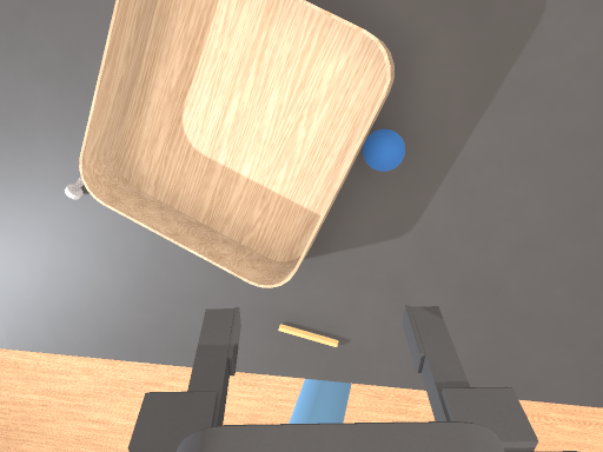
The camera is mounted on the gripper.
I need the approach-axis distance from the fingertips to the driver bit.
257 mm.

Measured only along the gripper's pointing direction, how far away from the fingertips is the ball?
262 mm.

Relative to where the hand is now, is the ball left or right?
Right.

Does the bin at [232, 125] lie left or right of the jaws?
Left.

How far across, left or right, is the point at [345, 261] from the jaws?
Right by 47 mm.

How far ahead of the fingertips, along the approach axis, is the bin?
340 mm.

